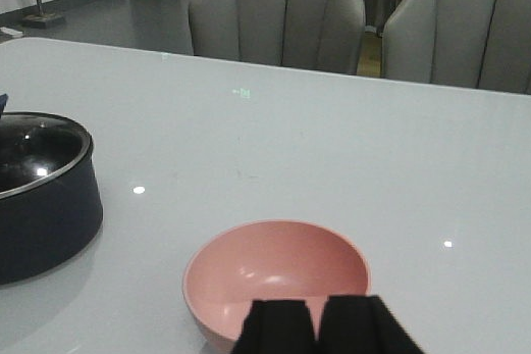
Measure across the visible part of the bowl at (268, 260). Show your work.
Real size ≈ 13.3 cm
Edges: (184, 297), (364, 261)
Apparent size = √((364 - 184)² + (297 - 261)²) = 184 px
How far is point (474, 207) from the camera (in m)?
0.540
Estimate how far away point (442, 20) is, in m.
1.192
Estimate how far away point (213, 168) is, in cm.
60.4
